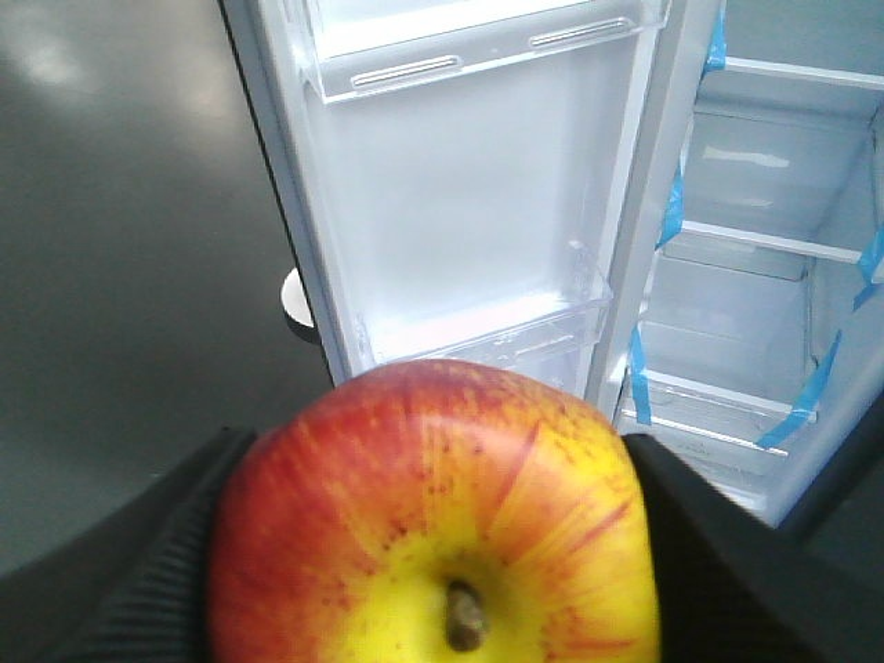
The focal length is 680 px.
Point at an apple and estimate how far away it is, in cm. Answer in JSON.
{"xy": [446, 511], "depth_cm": 8.9}
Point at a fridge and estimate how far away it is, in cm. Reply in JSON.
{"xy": [615, 200], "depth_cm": 71.8}
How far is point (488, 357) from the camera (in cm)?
77.0
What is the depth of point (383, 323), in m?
0.748
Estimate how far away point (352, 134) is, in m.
0.582
